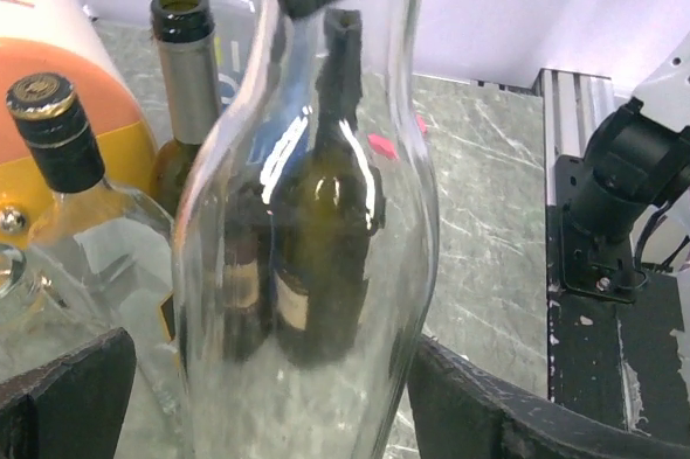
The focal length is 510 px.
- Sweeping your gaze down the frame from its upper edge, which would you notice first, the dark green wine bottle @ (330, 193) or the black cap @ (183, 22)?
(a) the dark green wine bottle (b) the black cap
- b
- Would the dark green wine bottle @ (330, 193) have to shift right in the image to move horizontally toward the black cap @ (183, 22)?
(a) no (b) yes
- a
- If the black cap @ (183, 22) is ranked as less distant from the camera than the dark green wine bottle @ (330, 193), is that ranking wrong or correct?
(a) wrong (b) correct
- a
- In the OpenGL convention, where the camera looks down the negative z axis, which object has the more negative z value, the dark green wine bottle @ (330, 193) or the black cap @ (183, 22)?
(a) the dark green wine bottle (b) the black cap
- b
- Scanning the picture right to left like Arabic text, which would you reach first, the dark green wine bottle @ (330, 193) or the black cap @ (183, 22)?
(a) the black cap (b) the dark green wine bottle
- b
